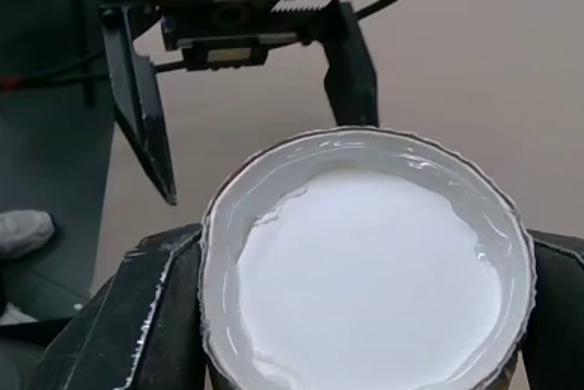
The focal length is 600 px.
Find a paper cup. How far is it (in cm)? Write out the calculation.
Position in the image: (369, 270)
Endpoints: (201, 311), (527, 316)
Apparent size = sqrt((527 - 201)^2 + (316 - 311)^2) = 326 px
Physical size: about 4.7 cm
Distance = focal length * physical size / apparent size = 600 * 4.7 / 326 = 8.7 cm
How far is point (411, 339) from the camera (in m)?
0.085
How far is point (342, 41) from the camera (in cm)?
24.4
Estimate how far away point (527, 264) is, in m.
0.090
